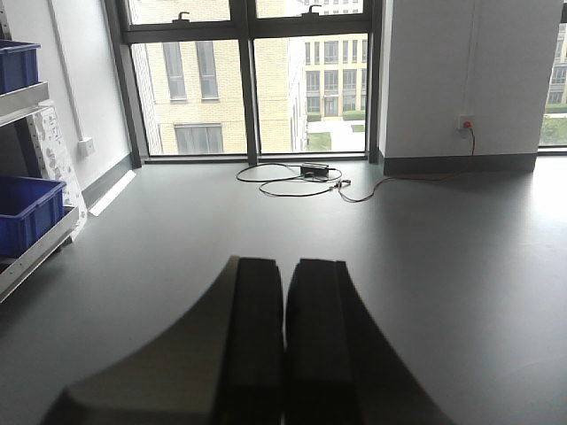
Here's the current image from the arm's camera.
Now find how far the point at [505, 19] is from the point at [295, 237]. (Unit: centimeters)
~175 cm
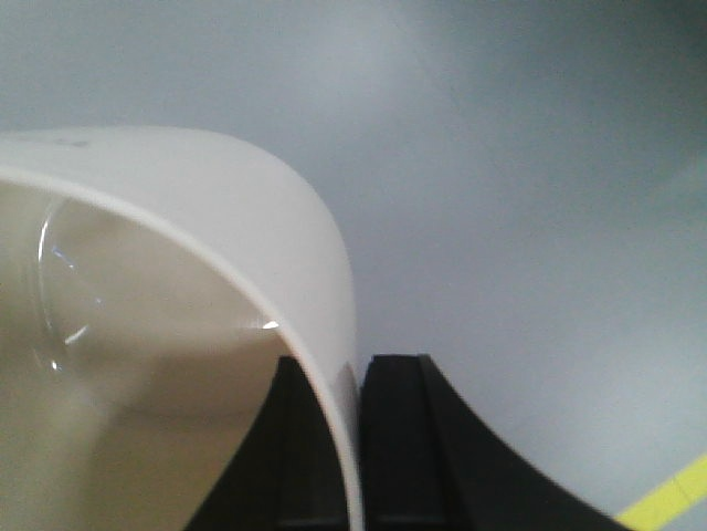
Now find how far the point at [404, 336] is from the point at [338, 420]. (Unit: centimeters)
~100 cm
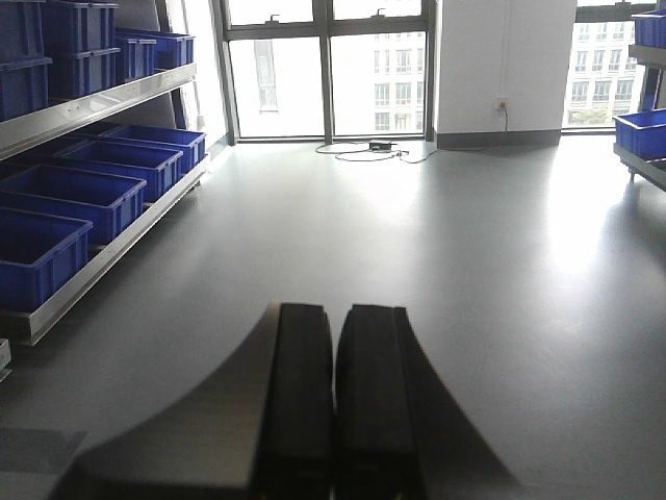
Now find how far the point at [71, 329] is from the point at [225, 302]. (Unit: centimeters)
~54 cm
